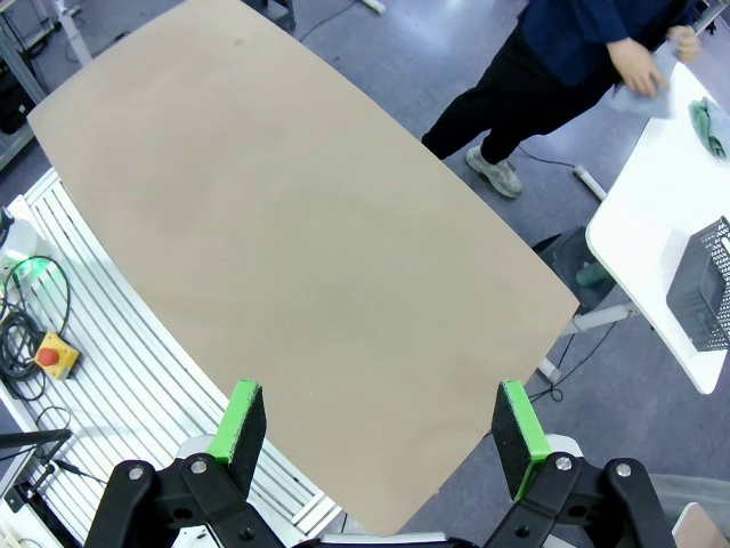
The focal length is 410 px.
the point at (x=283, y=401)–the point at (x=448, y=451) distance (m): 0.294
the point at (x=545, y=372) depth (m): 1.627
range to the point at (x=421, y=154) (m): 0.800
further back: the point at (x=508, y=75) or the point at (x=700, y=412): point at (x=700, y=412)
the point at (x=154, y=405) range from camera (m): 0.732
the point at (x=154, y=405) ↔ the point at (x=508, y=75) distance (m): 1.190
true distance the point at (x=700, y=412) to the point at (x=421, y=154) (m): 2.292
